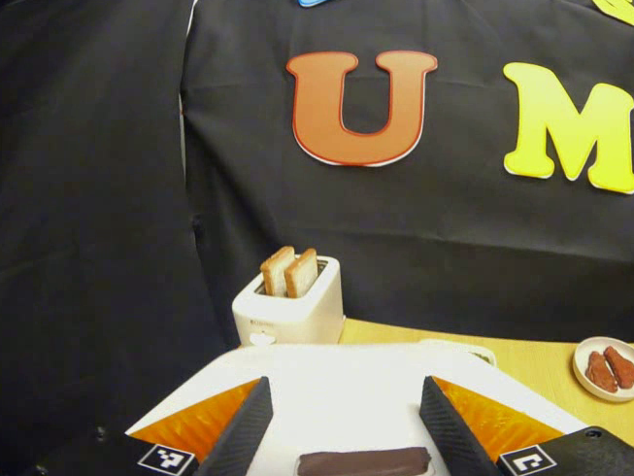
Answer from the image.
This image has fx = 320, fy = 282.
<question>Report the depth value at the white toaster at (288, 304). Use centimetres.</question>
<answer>39.5</answer>
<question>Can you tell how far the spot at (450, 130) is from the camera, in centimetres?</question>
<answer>54.0</answer>
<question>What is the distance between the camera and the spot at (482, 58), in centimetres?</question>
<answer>46.9</answer>
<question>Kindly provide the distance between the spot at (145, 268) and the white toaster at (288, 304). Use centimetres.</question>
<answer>42.4</answer>
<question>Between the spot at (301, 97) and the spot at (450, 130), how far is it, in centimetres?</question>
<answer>31.9</answer>
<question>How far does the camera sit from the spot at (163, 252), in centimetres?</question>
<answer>65.9</answer>
